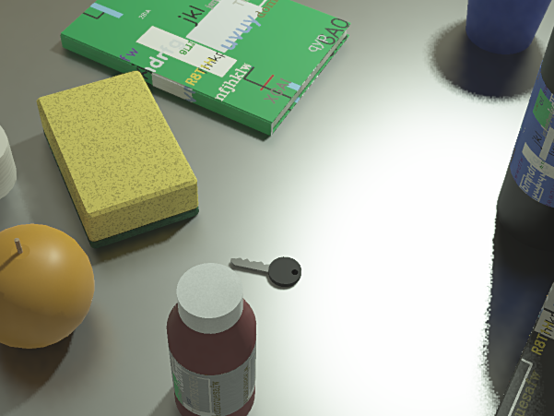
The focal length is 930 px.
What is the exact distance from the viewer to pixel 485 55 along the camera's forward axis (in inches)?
26.53

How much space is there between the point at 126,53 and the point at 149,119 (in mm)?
88

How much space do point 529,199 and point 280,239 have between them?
148 mm

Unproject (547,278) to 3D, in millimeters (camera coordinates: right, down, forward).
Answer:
(160, 41, 551)

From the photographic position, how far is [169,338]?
0.439 m

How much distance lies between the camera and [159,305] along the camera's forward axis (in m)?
0.532

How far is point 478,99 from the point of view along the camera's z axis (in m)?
0.645

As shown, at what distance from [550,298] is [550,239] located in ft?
0.225

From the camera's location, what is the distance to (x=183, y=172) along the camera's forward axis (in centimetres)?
55.3

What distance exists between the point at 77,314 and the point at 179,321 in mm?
83

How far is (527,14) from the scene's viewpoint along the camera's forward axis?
64.2cm

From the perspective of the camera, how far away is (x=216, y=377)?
1.448 feet

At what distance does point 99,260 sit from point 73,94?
11.3 cm

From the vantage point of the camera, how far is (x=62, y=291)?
47.7 cm

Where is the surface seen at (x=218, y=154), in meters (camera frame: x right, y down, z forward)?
(-0.038, -0.035, 0.606)

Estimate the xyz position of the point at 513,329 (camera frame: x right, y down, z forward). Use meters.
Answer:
(0.134, 0.069, 0.528)

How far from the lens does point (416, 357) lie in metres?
0.515
